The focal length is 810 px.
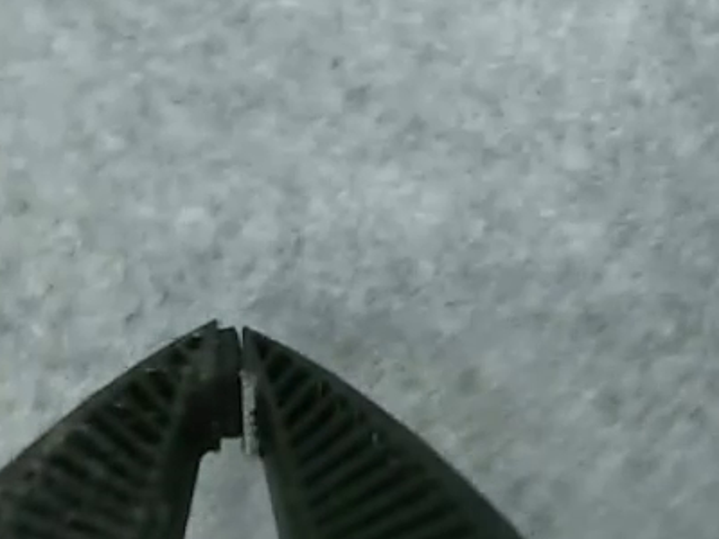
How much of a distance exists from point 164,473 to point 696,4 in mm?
115

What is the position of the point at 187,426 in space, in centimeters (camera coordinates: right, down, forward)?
(-2.3, 2.2, 11.1)

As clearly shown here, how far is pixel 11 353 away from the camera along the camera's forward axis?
0.13 meters

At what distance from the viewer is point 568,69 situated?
14.0 centimetres

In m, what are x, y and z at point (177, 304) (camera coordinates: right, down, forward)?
(-0.030, 0.006, 0.133)

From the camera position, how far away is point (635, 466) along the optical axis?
0.15 meters

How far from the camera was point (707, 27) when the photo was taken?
14.3 centimetres

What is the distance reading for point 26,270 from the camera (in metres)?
0.13

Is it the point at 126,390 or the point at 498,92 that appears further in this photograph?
the point at 498,92

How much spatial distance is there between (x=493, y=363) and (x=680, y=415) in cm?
3.4

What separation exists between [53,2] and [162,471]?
77 millimetres

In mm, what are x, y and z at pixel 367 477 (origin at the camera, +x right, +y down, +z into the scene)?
(1, 25, 100)

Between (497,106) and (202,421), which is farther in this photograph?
(497,106)

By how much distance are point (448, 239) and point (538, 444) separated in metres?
0.04

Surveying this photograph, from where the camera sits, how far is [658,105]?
0.469ft

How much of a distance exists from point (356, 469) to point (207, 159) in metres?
0.06

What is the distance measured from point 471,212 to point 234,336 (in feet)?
0.15

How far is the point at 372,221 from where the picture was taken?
13.7 cm

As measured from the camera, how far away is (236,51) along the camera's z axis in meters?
0.13

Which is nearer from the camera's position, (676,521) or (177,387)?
(177,387)

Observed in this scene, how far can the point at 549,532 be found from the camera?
14.6 cm
